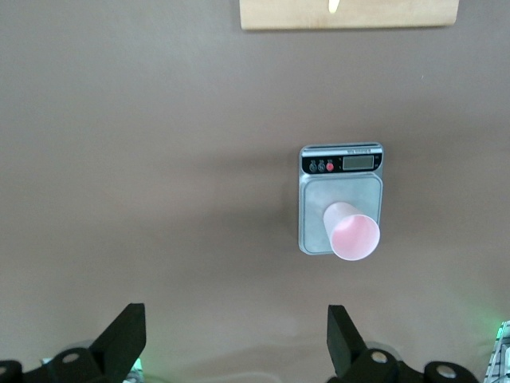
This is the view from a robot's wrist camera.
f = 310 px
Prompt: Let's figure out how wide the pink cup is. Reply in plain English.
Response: 9.6 cm wide.

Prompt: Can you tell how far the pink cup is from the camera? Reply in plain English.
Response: Roughly 45.9 cm.

